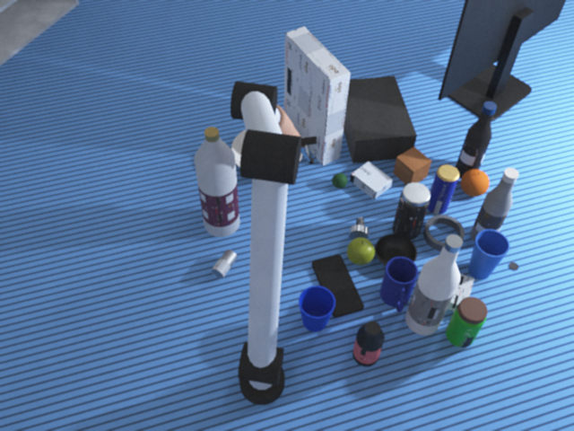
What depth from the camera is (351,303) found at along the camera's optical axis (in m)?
1.362

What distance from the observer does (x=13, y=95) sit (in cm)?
177.2

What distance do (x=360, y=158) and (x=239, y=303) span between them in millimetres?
524

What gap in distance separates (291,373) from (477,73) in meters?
0.954

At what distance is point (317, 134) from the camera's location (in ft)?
5.149

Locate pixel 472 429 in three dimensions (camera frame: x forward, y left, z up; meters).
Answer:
(1.205, -0.365, -0.422)

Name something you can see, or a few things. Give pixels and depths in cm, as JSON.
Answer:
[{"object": "bottle", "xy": [476, 141], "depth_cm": 149.5}, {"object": "jar", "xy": [411, 210], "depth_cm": 138.4}, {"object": "can", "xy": [442, 189], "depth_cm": 145.0}, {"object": "cup", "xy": [316, 306], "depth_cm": 134.6}]

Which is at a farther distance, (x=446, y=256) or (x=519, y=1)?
(x=519, y=1)

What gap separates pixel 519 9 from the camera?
62.32 inches

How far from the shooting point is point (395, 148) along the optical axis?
160.8 centimetres

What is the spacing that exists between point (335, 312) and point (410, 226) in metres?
0.274

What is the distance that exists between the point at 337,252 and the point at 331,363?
0.281 meters

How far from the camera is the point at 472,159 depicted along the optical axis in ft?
5.063

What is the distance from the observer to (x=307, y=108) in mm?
1562

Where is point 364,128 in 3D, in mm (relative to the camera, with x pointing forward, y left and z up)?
(1590, -202, 225)

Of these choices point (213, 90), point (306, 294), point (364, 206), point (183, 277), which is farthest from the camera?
point (213, 90)

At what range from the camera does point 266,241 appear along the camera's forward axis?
37.08 inches
